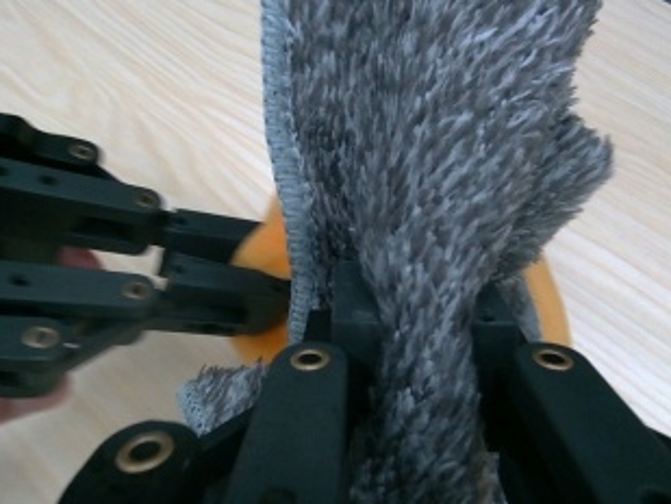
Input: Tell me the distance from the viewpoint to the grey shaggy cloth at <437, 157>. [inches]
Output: 3.0 in
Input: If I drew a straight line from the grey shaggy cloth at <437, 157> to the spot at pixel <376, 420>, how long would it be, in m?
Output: 0.045 m
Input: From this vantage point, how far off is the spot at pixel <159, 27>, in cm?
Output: 34.8 cm
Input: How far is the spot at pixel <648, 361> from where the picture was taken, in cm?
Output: 22.4 cm
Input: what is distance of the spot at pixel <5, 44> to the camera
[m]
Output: 0.342 m
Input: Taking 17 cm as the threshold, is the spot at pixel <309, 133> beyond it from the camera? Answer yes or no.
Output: no
